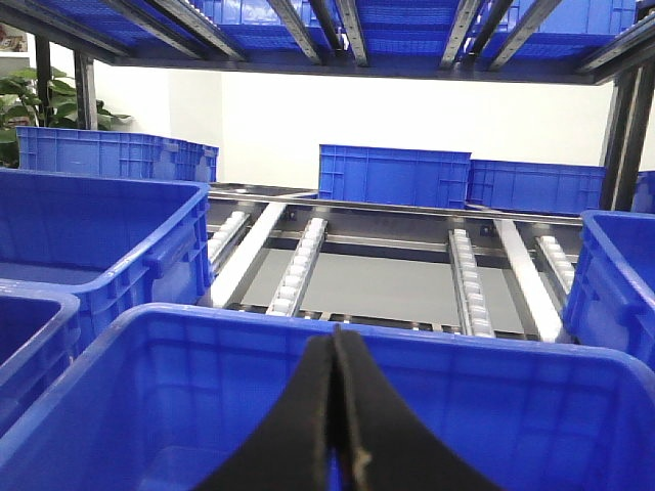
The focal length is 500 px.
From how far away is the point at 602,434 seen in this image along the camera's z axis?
42.5 centimetres

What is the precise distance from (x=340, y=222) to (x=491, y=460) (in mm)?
703

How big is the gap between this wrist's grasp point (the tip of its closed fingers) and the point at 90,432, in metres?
0.34

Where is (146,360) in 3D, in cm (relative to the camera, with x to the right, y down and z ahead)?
(-16.0, 11.4, 45.7)

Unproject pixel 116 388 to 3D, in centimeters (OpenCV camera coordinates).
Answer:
(-17.0, 12.6, 41.6)

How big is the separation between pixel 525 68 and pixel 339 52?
72.1 cm

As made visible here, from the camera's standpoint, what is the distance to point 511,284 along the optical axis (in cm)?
86.5

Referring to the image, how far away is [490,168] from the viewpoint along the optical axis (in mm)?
1771

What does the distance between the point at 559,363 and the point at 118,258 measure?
67.0cm

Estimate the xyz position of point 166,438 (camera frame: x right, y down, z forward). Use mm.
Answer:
(-155, 201, 498)

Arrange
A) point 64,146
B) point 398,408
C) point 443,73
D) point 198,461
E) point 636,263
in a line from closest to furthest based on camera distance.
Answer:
point 398,408, point 198,461, point 636,263, point 64,146, point 443,73

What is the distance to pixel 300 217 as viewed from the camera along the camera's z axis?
111.8 cm

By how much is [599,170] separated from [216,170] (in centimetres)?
145.4

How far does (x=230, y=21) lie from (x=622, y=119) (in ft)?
4.52

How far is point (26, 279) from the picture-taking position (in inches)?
31.36

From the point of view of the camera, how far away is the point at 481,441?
452 mm

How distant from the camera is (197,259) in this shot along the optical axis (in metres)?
0.73

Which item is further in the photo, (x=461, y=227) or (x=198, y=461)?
(x=461, y=227)

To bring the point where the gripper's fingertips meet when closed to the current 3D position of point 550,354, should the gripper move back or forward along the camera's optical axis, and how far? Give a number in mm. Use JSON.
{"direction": "forward", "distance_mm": 292}

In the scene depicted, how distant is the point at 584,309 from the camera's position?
66.6 cm

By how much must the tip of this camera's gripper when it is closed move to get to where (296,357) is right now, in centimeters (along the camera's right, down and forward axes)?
(-2.7, 7.6, 32.6)

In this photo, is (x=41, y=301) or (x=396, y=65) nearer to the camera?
(x=41, y=301)

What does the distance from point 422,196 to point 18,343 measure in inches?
45.49

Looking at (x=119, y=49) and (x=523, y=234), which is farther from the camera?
(x=119, y=49)

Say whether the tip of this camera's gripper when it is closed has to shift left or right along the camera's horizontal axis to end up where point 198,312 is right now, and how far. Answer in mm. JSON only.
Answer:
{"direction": "left", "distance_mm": 114}

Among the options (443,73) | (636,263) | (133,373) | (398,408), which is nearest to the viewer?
(398,408)

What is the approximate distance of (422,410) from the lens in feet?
1.47
